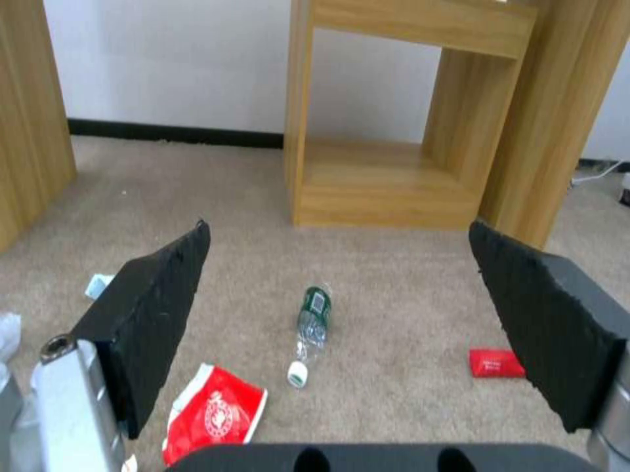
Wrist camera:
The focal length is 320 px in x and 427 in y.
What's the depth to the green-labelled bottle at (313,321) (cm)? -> 56.8 cm.
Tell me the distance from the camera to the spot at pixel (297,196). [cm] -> Approximately 85.2 cm.
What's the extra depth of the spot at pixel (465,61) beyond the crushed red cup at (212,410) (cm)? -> Roughly 57.3 cm.
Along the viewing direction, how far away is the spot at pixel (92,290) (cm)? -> I'd estimate 58.4 cm.
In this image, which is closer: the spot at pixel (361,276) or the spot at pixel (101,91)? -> The spot at pixel (361,276), it seems.
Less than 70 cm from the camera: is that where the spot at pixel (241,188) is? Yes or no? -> No.
